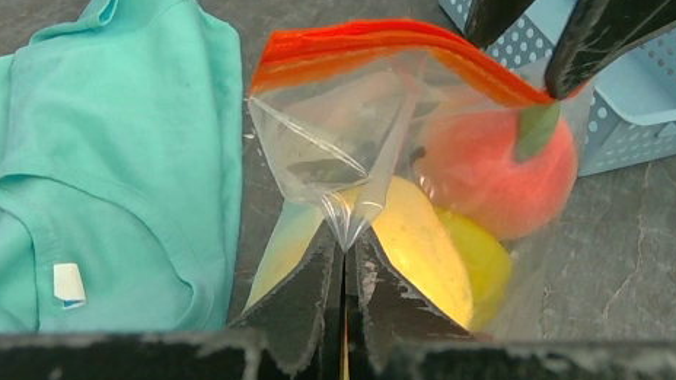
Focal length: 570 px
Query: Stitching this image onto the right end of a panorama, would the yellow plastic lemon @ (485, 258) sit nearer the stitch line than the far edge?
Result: no
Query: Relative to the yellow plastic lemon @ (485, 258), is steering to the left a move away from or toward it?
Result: away from
